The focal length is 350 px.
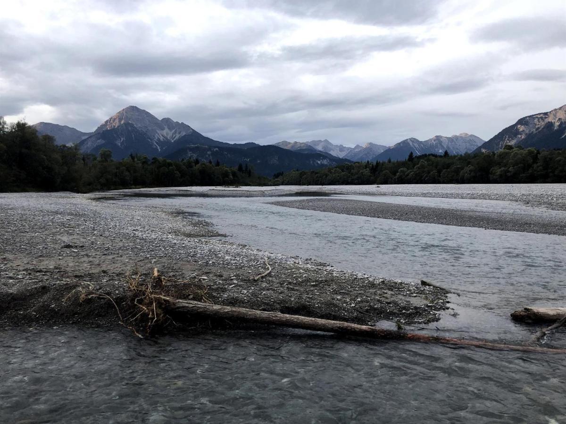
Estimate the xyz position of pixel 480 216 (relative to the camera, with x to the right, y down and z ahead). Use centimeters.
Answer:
(2288, 57, 4006)

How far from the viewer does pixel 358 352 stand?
364 inches

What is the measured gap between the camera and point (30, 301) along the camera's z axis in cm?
1127

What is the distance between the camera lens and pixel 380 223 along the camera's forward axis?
36219 mm

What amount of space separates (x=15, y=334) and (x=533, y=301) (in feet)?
56.5

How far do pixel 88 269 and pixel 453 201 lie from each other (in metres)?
64.6

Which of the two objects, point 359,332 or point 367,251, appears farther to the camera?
point 367,251

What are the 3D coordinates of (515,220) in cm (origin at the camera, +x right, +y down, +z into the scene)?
(2420, 91, 3600)

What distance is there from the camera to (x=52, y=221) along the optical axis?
2834 centimetres

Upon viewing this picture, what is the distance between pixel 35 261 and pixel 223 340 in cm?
1095

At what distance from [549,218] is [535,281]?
2788 cm

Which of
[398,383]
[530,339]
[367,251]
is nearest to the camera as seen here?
[398,383]

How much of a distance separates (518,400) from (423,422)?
230cm

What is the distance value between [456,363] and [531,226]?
2983 cm

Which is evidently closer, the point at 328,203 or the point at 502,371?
the point at 502,371

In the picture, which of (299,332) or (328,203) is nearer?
(299,332)

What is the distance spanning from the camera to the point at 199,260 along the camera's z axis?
16.9 m

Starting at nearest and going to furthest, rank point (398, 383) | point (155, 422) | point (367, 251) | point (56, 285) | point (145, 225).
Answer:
point (155, 422), point (398, 383), point (56, 285), point (367, 251), point (145, 225)

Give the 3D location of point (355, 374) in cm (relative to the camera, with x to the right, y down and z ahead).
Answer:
(173, 385, 820)

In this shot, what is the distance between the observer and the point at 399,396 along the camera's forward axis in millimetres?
7367

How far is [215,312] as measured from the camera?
10.4 metres

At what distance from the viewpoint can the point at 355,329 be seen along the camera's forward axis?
9844 millimetres

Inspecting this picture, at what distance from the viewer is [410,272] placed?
17.0 meters
